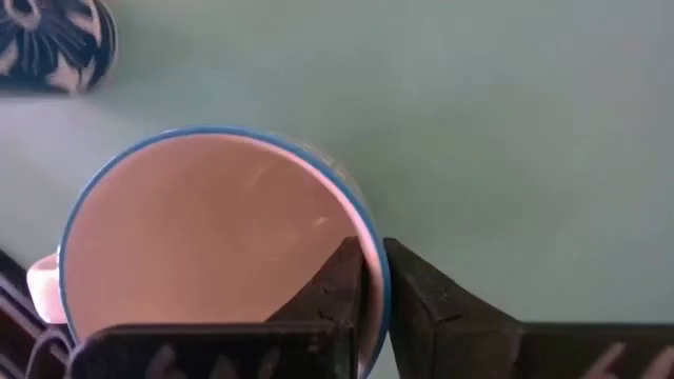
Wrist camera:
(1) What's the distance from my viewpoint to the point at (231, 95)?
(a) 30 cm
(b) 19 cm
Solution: (b)
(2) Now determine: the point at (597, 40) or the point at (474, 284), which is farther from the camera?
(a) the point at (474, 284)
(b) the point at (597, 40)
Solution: (a)
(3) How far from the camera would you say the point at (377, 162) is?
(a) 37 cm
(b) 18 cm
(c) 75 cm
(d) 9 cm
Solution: (b)
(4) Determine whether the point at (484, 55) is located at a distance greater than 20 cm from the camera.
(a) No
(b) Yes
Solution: (a)
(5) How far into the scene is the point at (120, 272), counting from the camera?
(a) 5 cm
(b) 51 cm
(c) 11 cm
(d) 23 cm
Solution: (c)
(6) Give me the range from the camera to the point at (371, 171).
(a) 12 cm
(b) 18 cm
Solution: (b)
